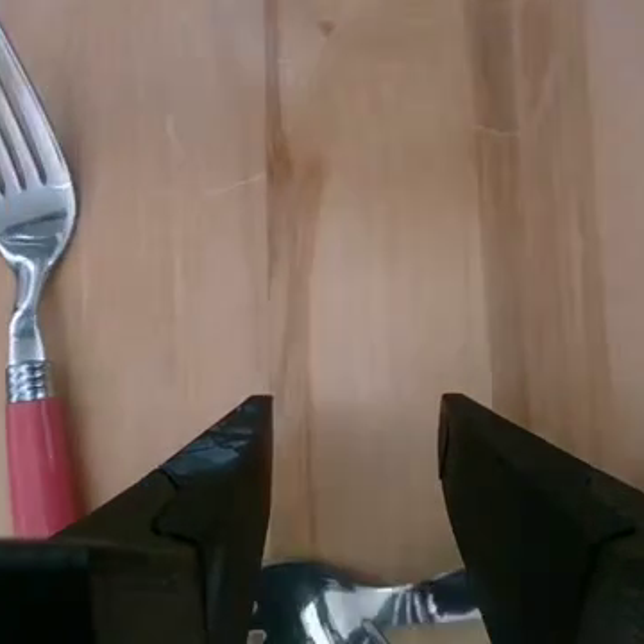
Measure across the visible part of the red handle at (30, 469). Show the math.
Physical size: about 1.4 cm
Opposite edges: (9, 472), (70, 465)
Size in pixels = sqrt((70 - 9)^2 + (472 - 465)^2) = 61 px
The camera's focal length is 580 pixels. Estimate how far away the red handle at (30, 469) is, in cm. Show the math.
Distance from the camera = focal length * physical size / size in pixels = 580 * 1.4 / 61 = 13.3 cm
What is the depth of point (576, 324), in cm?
12.1
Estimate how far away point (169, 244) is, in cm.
14.5
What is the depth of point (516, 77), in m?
0.13
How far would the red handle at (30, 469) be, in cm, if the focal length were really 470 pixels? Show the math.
Distance from the camera = focal length * physical size / size in pixels = 470 * 1.4 / 61 = 10.8 cm
